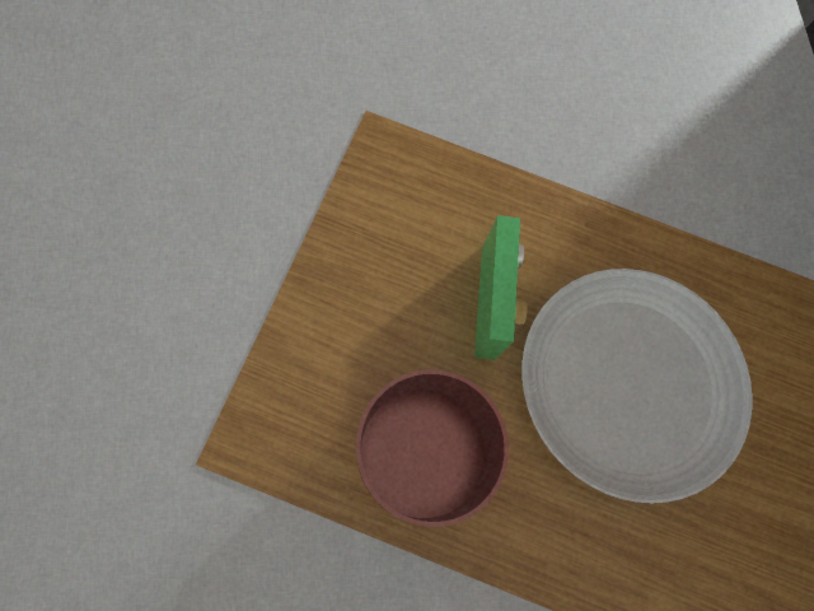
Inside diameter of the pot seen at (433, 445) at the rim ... 4.5 inches
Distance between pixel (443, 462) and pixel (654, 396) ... 8.3 inches
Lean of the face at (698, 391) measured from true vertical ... 90 deg
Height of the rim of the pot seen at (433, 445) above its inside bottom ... 2.9 inches
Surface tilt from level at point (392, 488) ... 0 deg
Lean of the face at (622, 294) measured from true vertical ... 59 deg
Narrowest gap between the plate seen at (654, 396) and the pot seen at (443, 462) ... 1.6 inches
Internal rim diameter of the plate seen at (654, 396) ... 8.4 inches
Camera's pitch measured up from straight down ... 18 deg
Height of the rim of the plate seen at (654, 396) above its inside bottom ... 0.7 inches
